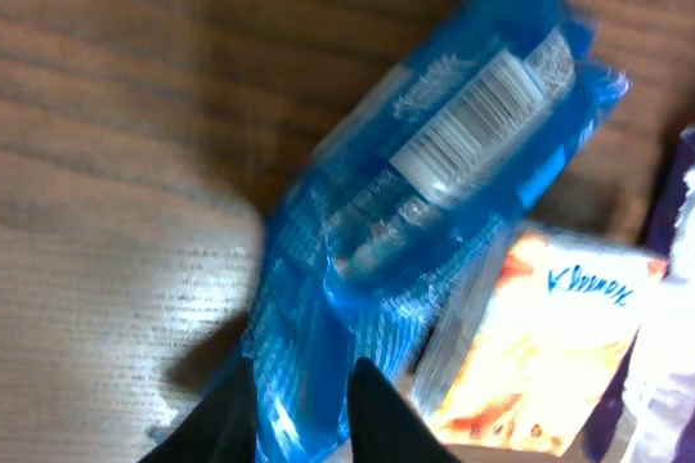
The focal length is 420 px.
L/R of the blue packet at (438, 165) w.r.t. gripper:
Right.
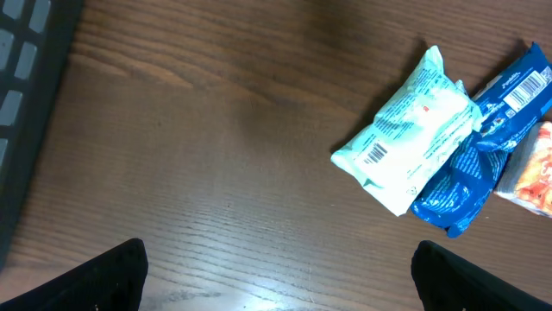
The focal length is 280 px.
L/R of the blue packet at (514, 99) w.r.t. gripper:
Right.
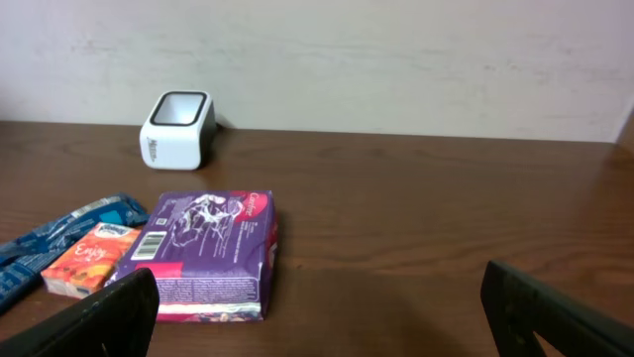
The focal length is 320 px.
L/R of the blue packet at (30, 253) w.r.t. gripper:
Left.
